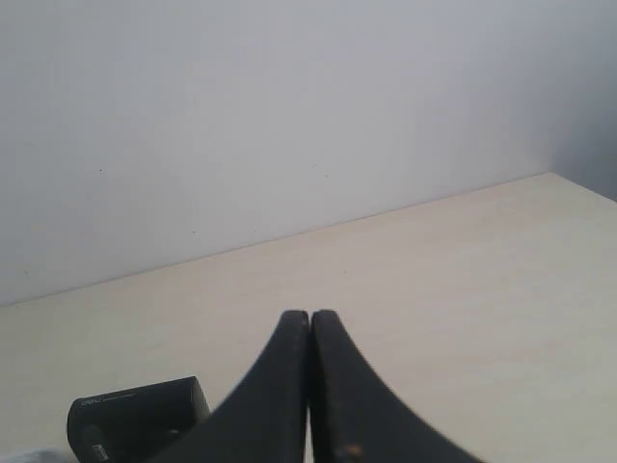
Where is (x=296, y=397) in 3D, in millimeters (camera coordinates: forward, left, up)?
(78, 2, -30)

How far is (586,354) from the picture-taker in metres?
0.375

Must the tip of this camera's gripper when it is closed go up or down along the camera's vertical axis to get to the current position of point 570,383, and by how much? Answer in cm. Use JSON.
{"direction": "down", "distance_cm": 9.4}

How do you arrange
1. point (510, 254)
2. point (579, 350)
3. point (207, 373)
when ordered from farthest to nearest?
point (510, 254) → point (207, 373) → point (579, 350)

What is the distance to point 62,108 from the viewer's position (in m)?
0.550

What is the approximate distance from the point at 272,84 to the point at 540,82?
1.128ft

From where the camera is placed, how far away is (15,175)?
57.9 centimetres

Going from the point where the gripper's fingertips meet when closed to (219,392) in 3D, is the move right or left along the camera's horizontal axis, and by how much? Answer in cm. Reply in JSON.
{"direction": "left", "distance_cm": 7.7}

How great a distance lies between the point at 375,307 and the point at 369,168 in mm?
220

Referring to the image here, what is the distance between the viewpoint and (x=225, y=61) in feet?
1.803

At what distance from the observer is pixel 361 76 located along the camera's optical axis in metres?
0.578

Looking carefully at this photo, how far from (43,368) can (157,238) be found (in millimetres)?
203

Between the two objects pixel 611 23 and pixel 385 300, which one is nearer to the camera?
pixel 385 300

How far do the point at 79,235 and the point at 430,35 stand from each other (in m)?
0.508

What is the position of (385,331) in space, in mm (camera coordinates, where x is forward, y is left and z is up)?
(449, -73, -112)

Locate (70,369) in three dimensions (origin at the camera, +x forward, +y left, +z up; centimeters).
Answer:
(49.8, 24.5, -16.3)

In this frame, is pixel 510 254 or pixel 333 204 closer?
pixel 510 254

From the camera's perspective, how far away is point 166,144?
58.6 cm

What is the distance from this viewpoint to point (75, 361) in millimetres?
510

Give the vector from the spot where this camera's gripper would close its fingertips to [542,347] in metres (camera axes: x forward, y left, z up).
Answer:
(0.271, -0.192, -0.078)

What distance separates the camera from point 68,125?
1.839ft

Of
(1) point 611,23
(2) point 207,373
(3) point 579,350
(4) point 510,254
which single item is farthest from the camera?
(1) point 611,23

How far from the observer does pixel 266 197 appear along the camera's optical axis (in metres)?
0.638

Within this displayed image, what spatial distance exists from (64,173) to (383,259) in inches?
15.82

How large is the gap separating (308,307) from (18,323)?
383mm

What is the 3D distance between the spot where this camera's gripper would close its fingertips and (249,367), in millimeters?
347

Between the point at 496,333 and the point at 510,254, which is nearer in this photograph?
the point at 496,333
